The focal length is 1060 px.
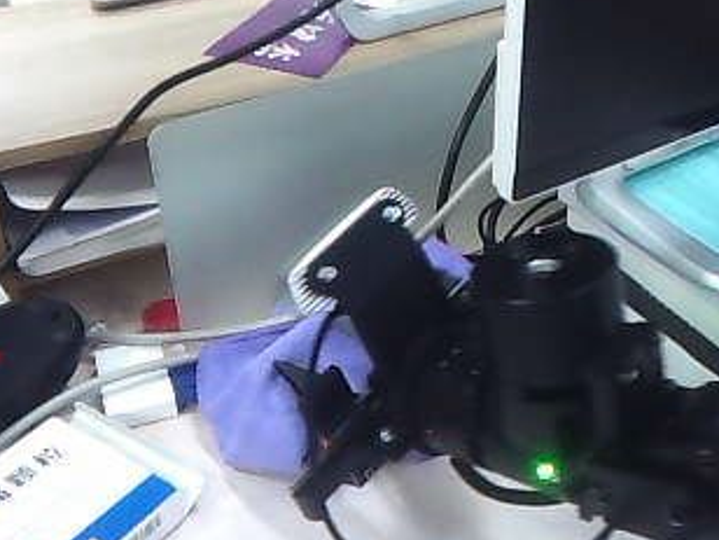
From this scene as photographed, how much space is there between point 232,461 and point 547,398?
23.5 centimetres

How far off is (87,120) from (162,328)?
136 mm

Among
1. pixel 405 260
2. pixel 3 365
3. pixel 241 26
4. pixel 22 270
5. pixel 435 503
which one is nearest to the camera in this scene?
pixel 405 260

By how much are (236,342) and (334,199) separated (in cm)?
10.9

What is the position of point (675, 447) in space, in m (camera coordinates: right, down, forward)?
(0.125, 0.070, 0.410)

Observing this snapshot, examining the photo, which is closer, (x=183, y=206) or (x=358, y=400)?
(x=358, y=400)

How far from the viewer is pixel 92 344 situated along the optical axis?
0.669 meters

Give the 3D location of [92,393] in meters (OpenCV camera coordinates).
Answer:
(-0.154, 0.072, 0.628)

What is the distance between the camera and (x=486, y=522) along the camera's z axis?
56.3cm

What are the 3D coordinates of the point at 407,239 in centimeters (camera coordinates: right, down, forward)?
(2.3, -1.4, 49.7)

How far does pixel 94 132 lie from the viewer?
2.096ft

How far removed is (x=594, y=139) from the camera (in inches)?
19.45

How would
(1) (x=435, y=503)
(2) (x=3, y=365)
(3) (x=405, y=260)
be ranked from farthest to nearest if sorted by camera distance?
(2) (x=3, y=365)
(1) (x=435, y=503)
(3) (x=405, y=260)

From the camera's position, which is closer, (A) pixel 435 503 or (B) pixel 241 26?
(A) pixel 435 503

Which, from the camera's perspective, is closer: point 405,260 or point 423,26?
point 405,260

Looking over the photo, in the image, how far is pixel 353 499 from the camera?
58.0 cm

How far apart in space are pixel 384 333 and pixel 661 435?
5.59 inches

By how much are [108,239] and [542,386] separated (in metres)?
0.342

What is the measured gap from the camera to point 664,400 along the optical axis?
42.8 cm

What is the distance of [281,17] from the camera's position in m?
0.759

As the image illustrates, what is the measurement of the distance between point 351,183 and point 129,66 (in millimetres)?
167

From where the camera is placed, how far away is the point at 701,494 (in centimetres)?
39.1

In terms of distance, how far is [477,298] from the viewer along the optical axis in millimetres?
435
